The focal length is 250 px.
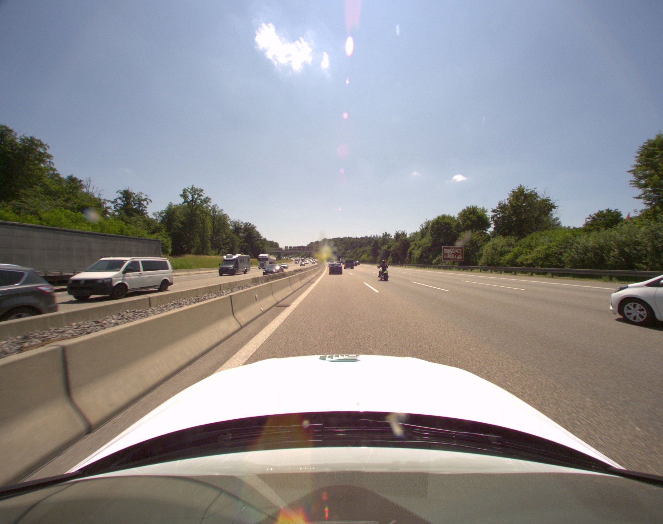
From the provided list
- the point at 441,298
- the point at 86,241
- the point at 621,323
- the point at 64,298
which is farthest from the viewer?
the point at 86,241

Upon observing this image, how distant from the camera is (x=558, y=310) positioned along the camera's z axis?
7.01 metres

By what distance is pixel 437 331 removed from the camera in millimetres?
5253

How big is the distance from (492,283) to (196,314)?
16598 mm

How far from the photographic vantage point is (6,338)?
3246mm

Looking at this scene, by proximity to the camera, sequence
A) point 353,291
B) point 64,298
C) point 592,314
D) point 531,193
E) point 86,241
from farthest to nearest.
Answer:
point 531,193, point 86,241, point 353,291, point 592,314, point 64,298

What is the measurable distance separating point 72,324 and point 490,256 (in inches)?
1627

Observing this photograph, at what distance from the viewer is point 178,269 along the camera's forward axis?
1603cm

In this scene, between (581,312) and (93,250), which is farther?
(93,250)

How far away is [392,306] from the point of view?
27.1 feet

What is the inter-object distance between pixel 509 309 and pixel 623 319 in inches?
88.3

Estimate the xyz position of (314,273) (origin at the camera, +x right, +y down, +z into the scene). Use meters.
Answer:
(-2.32, 1.44, 26.98)

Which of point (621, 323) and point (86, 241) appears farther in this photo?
point (86, 241)

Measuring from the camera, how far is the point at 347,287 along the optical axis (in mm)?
14825

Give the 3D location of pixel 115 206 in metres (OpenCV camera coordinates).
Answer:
(-61.96, -15.09, 69.59)

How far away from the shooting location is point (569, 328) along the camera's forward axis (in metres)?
5.21

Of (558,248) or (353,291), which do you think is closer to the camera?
(353,291)

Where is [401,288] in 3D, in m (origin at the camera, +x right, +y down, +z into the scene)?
(3.57, 1.51, 13.42)

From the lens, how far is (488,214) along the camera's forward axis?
48.3 meters

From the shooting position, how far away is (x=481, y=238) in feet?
152

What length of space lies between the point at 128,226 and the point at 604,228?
2572 inches

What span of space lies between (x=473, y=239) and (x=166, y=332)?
46637 mm

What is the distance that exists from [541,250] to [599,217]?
5.37m
